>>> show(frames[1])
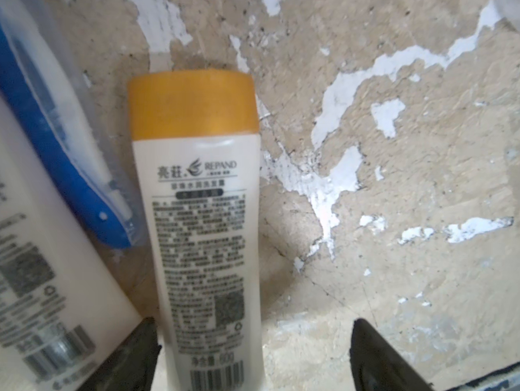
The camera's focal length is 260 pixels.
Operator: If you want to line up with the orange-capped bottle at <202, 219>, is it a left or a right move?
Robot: Left.
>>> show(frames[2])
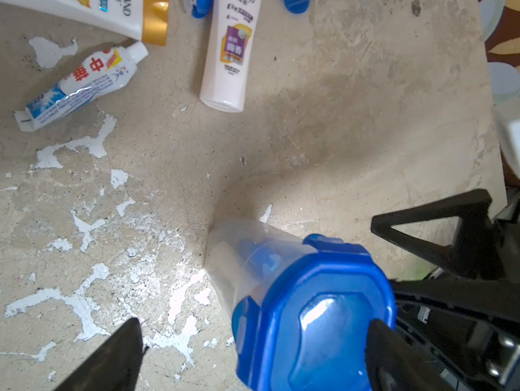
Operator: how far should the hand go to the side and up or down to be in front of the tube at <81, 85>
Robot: 124mm to the left, then 63mm up.
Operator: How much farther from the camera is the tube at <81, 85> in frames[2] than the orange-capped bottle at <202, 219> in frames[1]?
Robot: 106mm.
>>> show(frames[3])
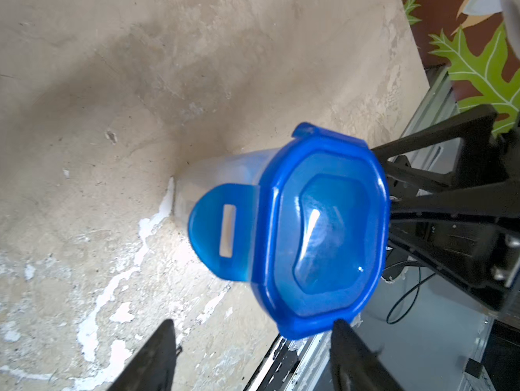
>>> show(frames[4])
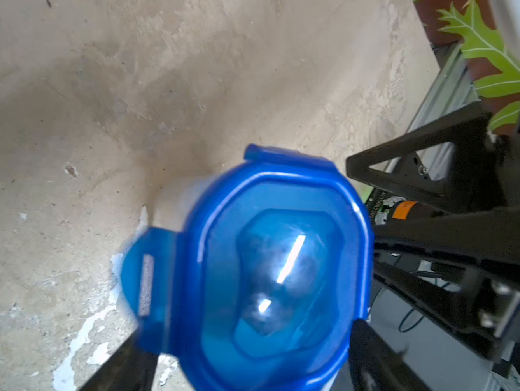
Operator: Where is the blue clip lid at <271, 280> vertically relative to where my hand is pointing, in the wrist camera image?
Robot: 21mm up.
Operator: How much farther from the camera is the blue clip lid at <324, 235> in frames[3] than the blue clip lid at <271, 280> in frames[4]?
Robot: 26mm.
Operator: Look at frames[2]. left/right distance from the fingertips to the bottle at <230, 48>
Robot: 19mm to the left.
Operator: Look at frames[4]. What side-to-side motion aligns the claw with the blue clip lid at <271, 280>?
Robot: 6mm to the right.
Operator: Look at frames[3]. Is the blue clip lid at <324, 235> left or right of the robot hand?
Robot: Right.
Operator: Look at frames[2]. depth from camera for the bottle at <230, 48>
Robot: 219mm.
